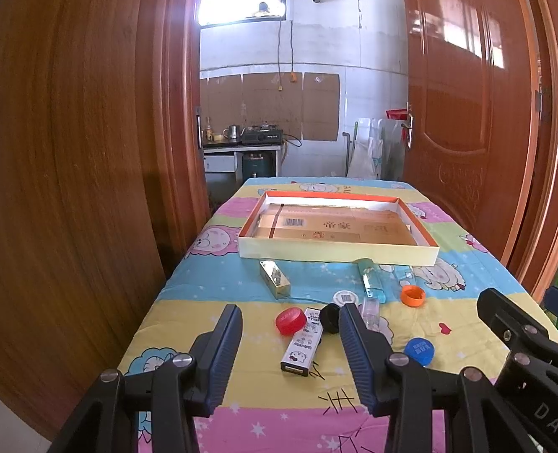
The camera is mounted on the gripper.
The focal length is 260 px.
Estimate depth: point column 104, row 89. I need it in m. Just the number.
0.193

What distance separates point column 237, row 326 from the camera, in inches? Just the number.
4.2

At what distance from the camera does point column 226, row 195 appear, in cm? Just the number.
222.4

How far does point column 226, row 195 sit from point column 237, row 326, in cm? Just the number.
218.8

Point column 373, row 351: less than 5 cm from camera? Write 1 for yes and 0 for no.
0

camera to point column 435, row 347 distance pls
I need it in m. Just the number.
0.203

